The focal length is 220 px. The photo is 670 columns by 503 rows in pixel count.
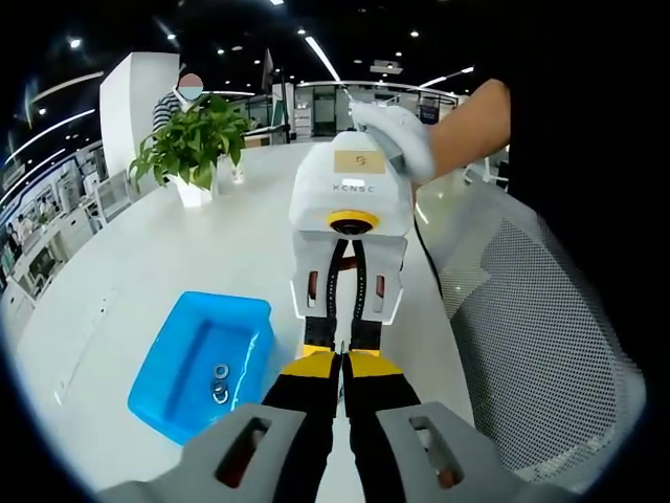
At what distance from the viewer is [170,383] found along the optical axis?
0.159 meters

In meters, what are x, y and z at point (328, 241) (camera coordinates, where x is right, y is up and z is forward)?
(-0.008, 0.008, 0.160)

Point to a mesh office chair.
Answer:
(522, 304)

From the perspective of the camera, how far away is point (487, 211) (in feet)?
0.892

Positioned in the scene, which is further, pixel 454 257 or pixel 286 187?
pixel 286 187

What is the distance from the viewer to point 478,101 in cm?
18.5

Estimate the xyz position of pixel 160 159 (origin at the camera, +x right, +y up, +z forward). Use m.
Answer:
(-0.492, 0.255, 0.421)

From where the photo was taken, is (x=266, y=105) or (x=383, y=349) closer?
(x=383, y=349)

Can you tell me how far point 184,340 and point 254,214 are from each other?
1.215ft

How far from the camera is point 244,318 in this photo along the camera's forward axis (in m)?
0.230

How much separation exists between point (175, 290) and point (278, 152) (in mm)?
1213

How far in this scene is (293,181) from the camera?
71.5 cm

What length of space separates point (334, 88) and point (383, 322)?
6.460 metres

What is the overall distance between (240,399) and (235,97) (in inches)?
246.01

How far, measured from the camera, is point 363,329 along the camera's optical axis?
0.501 feet

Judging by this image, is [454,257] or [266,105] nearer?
[454,257]

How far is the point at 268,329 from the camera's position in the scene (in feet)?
0.703

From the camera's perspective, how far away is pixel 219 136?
0.478 meters

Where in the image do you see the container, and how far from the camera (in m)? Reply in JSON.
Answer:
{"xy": [173, 362], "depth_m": 0.175}
